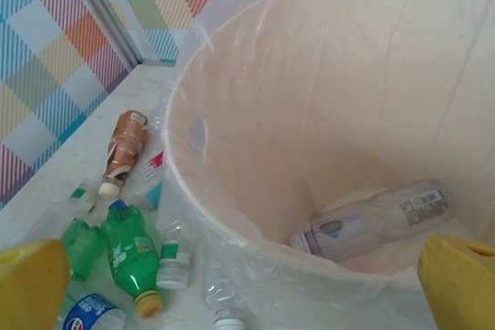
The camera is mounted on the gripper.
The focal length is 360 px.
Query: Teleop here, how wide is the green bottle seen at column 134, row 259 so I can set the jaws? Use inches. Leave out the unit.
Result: 2.4
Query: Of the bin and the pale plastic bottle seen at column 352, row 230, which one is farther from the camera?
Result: pale plastic bottle
